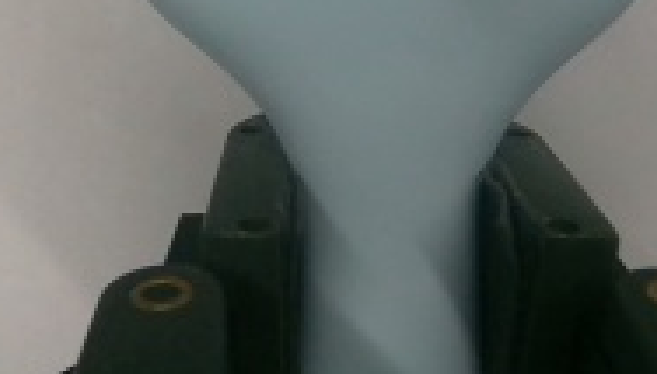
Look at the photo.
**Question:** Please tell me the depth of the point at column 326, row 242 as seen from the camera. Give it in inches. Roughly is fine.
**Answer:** 3 inches

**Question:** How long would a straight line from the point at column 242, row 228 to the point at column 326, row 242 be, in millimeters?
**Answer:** 14 millimeters

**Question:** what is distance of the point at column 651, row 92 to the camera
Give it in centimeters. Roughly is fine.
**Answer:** 16 centimeters

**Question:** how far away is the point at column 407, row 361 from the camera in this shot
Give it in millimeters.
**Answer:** 85 millimeters

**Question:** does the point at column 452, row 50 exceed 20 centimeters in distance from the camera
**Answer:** no

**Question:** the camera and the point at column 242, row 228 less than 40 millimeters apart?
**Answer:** no

